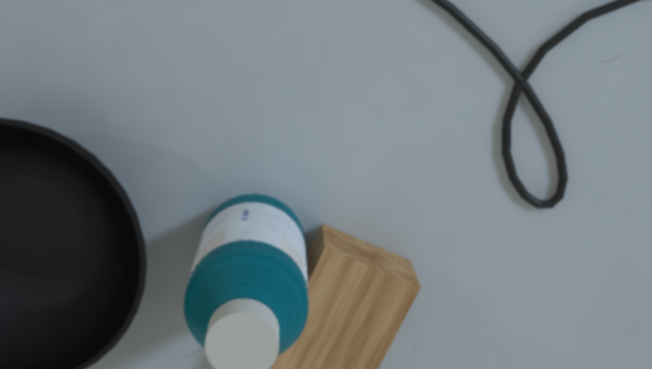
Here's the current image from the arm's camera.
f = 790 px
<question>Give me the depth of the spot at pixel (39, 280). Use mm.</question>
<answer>Its depth is about 427 millimetres.</answer>
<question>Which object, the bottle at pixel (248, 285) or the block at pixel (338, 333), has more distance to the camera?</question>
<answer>It's the block.</answer>
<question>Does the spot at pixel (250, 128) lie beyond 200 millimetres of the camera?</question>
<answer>Yes.</answer>
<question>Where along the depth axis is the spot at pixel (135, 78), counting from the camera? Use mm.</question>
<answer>About 402 millimetres from the camera.</answer>
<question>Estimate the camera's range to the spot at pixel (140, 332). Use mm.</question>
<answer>It's 444 millimetres away.</answer>
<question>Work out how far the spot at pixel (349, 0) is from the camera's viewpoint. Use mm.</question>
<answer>Roughly 395 millimetres.</answer>
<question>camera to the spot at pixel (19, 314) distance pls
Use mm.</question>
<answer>424 millimetres from the camera.</answer>
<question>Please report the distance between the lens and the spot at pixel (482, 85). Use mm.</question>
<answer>The camera is 412 millimetres from the spot at pixel (482, 85).</answer>
